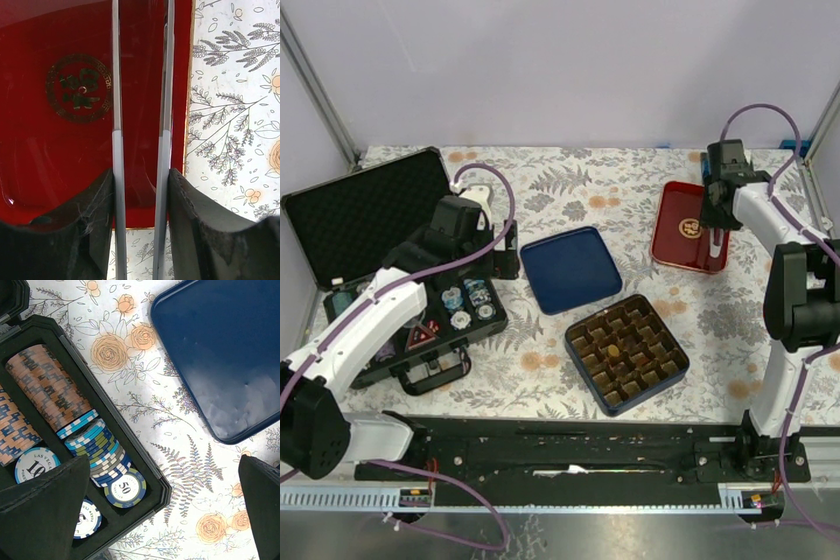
Which way should the end effector shift to line up with the blue lid located at (245, 353), left or right? Use a full sentence. Answer: Horizontally, the blue lid located at (245, 353) is offset from the gripper to the right.
Compute the depth of the blue lid located at (245, 353) in camera coordinates. Use a full sentence. Answer: In this image, the depth of the blue lid located at (245, 353) is roughly 12.1 inches.
